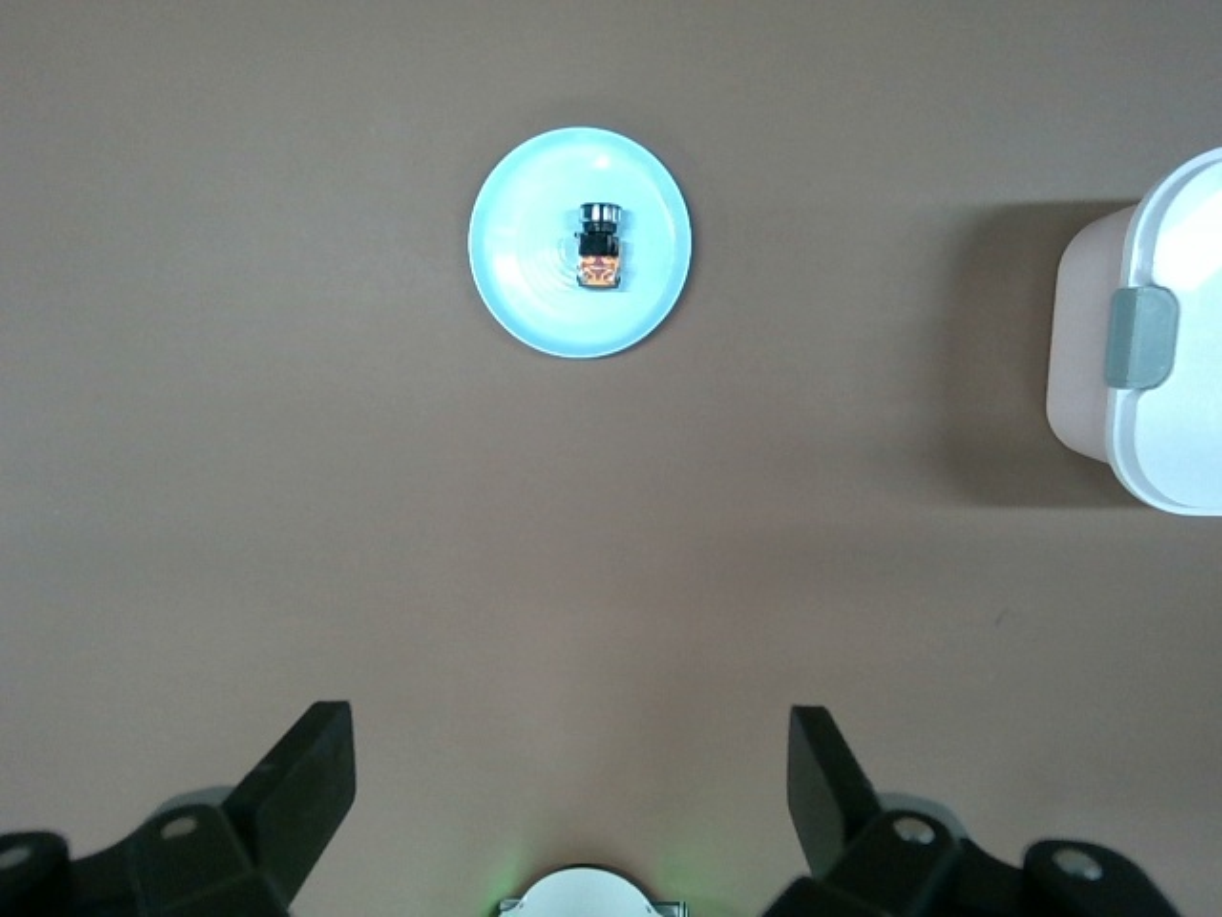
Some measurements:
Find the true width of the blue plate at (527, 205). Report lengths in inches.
7.3 in

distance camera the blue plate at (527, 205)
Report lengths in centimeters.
61.6 cm

